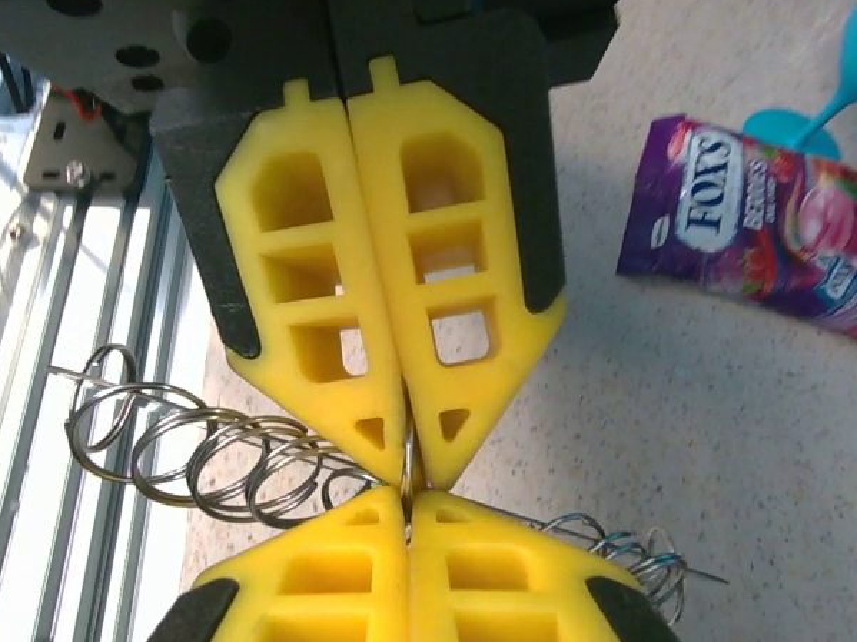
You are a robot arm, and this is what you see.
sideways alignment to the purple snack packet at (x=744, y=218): Right 0.21 metres.
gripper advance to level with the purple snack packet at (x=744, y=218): 0.27 metres.
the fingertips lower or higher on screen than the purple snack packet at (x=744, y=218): Lower.
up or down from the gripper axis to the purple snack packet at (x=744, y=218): Down.
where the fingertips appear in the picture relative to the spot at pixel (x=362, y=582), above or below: Above.
